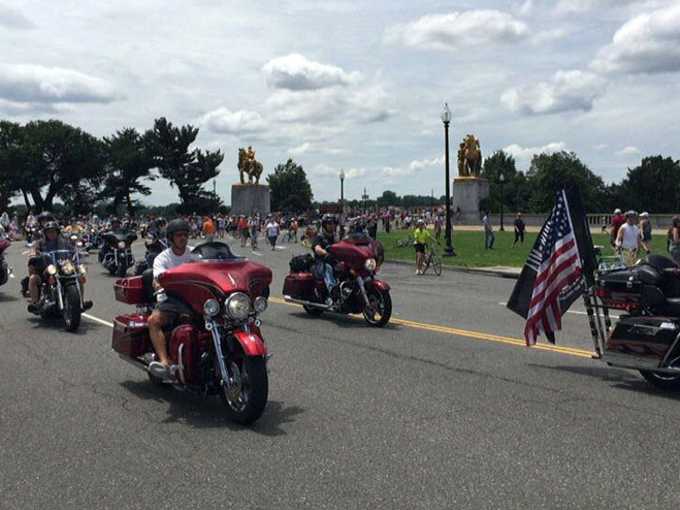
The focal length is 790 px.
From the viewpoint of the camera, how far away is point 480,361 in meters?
9.30

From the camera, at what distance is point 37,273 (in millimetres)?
12669

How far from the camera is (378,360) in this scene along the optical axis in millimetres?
9397

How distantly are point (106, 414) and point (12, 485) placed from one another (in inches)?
73.0

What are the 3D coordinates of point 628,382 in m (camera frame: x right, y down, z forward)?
(2.93, 1.29, 8.16)

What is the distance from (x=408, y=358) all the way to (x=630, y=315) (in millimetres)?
2663

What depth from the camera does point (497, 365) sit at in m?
9.03

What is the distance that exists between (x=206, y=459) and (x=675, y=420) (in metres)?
3.85

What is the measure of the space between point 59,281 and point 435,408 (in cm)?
742

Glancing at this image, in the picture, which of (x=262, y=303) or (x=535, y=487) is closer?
(x=535, y=487)

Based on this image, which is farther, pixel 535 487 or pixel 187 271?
pixel 187 271

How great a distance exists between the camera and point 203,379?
6.84m

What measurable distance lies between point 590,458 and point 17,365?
6383 millimetres

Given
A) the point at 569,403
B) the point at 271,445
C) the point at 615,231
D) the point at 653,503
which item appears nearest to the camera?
the point at 653,503

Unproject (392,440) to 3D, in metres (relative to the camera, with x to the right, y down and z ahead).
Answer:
(0.40, 1.40, 6.00)

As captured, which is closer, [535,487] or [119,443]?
[535,487]

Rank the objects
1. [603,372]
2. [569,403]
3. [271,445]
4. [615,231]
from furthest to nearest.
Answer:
[615,231] > [603,372] > [569,403] > [271,445]

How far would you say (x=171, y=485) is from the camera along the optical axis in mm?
4942

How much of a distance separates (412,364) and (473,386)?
4.22 ft

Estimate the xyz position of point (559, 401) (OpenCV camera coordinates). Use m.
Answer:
(2.00, 1.33, 7.32)

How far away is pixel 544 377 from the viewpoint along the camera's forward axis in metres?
8.40

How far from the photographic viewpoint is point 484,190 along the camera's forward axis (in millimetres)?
77450

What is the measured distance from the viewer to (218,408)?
277 inches
